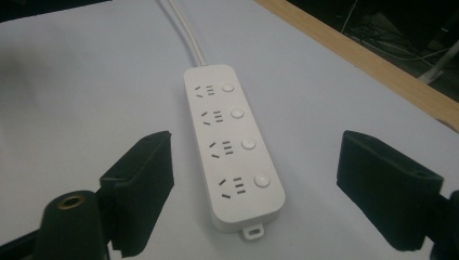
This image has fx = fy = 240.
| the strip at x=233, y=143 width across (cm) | 6.6 |
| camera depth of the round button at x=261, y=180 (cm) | 21.7 |
